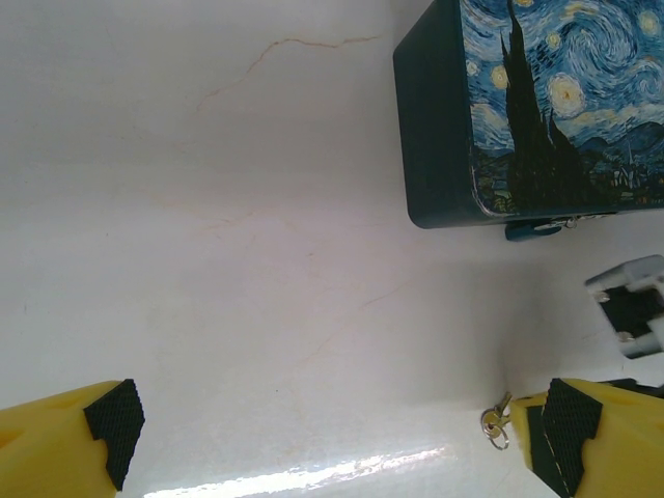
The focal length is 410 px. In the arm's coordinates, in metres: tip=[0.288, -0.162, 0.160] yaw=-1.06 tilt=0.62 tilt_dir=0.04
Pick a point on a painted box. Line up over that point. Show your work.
Painted box: pixel (531, 99)
Where the gripper would land: (260, 335)
Gap right in the image: about 0.122 m
Gap up in the image: about 0.118 m
Image right, in the arm's axes = (cos(yaw), sin(yaw)) = (cos(-1.06), sin(-1.06)) = (0.489, -0.872)
Image up, in the arm's axes = (-sin(yaw), cos(yaw)) = (0.872, 0.489)
Move = gap right * image right + gap up * image up = 0.122 * (0.489, -0.872) + 0.118 * (0.872, 0.489) = (0.163, -0.049) m
New position = tip + move = (0.288, -0.162) + (0.163, -0.049) = (0.451, -0.211) m
Distance to move = sqrt(0.163^2 + (-0.049)^2) = 0.170 m
Already lined up (within 0.02 m)? 0.170 >= 0.02, so no
